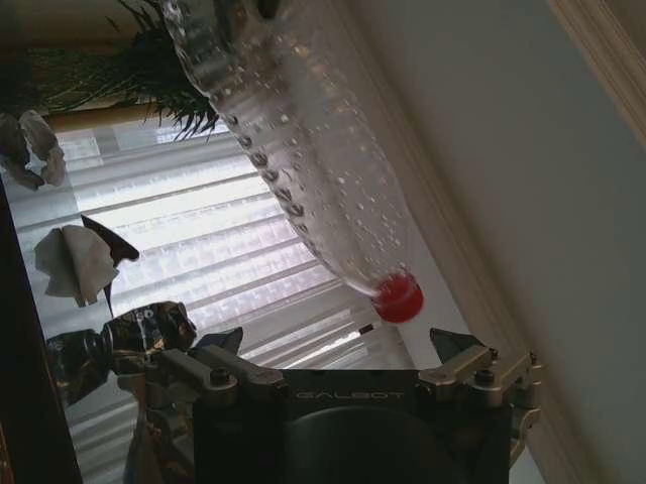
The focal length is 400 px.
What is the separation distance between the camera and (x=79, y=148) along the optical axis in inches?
102.38

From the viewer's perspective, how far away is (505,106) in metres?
1.767

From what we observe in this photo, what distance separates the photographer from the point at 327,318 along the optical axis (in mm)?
2745

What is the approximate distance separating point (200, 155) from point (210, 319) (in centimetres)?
118.3

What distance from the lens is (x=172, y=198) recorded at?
2646 mm

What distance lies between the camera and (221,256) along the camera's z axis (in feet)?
8.613

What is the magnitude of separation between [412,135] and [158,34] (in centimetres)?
146.9

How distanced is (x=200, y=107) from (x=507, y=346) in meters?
2.079

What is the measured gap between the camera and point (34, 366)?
0.239 meters

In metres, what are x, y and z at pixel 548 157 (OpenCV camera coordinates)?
(0.977, -0.370, 1.670)

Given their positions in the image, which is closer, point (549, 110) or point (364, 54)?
point (549, 110)

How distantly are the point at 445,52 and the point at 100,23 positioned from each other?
2.235m

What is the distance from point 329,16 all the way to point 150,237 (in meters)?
1.767

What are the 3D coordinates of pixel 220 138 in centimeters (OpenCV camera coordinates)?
(-73.0, -78.8, 293.1)

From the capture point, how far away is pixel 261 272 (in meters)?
2.684

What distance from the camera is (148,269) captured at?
96.22 inches

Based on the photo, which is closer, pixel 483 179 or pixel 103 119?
pixel 483 179

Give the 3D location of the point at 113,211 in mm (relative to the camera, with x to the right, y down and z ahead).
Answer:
(-1301, -211, 2490)

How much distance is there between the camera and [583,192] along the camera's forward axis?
158.8cm

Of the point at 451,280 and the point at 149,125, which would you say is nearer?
the point at 451,280

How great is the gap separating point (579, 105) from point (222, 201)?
2.104m
